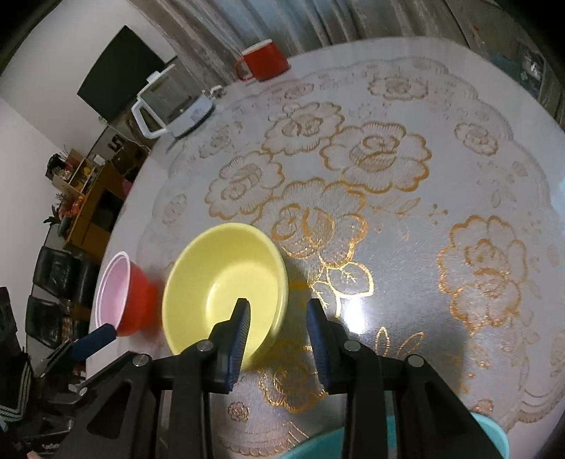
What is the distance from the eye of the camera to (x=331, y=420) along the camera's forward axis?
0.362 feet

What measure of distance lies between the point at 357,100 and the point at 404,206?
18.2cm

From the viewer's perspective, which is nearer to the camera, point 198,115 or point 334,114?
point 334,114

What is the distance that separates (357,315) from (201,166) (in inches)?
12.35

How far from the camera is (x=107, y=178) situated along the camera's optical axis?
2.02 m

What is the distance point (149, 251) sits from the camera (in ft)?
0.95

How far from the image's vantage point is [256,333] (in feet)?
0.53

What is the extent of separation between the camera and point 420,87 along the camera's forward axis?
0.19 m

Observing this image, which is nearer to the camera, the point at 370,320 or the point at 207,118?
the point at 370,320

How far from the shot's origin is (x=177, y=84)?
35.6 cm

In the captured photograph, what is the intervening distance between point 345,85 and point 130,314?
428mm

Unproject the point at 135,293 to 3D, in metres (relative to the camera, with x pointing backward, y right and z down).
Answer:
(-0.198, -0.157, 0.051)

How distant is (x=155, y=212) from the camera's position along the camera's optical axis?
0.34 metres

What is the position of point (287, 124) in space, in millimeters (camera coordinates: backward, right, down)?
(-268, 13, -170)

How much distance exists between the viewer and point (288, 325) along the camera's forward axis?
6.15 inches

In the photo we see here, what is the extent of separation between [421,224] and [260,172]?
181 millimetres

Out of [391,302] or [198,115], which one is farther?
[198,115]
